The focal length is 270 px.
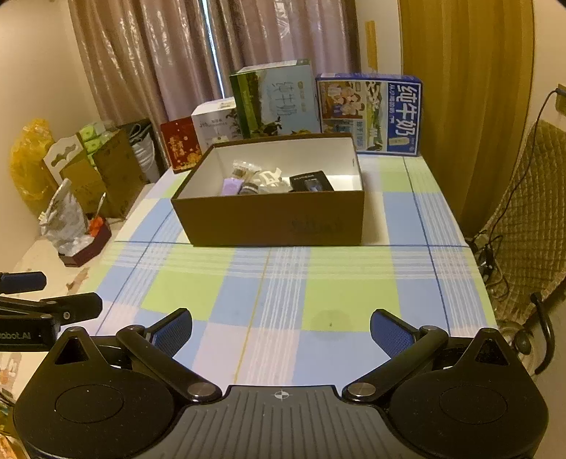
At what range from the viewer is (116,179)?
3.979 ft

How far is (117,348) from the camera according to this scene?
0.240 feet

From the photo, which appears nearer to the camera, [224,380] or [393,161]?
[224,380]

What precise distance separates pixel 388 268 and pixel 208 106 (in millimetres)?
623

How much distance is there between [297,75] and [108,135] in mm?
1213

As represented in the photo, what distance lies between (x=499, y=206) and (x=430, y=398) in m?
1.053

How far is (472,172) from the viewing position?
31.39 inches

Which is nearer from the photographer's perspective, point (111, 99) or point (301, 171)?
point (301, 171)

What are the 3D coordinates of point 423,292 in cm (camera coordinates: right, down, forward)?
(22.3, 9.8, 38.4)

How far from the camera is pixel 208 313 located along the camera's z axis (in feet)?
1.352

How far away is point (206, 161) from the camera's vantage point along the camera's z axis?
0.609 meters

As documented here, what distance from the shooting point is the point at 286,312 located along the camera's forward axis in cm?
39.7

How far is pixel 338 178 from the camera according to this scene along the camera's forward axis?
2.136 feet

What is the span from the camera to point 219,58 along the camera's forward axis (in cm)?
130.5

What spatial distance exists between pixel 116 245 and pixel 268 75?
1.832ft

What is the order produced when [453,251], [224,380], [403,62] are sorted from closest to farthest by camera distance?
1. [224,380]
2. [453,251]
3. [403,62]

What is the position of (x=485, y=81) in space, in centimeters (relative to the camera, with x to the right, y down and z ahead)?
(62.3, -47.2, 57.5)

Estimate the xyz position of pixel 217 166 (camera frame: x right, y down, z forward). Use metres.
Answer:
(-0.166, -0.161, 0.665)

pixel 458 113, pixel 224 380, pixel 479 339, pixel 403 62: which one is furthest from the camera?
pixel 458 113

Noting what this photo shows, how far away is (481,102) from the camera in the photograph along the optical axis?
0.625 meters

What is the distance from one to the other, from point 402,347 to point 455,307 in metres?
0.347

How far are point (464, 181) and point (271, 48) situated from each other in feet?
3.924

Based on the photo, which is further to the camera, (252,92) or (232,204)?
(252,92)
